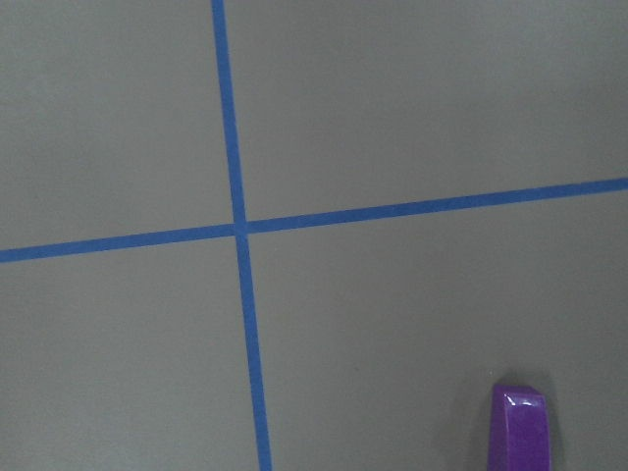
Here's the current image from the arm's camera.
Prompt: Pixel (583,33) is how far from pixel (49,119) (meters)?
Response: 0.430

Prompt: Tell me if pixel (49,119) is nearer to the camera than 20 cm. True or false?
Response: false

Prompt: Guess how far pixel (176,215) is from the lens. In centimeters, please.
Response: 36.1

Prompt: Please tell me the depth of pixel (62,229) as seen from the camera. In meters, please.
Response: 0.361

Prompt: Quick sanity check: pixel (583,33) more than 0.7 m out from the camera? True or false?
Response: false

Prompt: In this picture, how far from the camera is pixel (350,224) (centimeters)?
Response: 35.9

